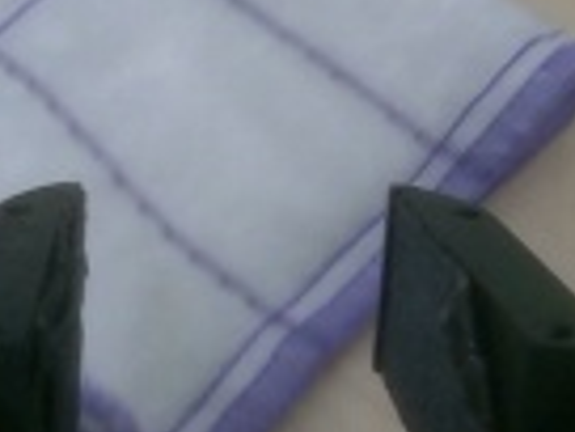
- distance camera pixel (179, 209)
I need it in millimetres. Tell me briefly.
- Pixel (179, 209) appears at a camera distance of 167 millimetres.
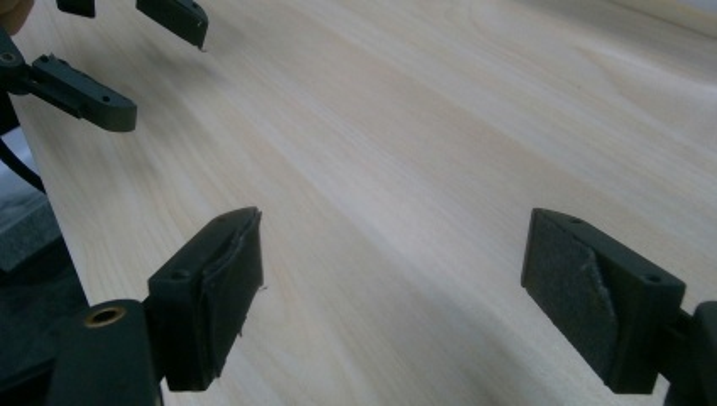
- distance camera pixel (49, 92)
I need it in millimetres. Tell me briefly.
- Pixel (49, 92) appears at a camera distance of 162 millimetres.
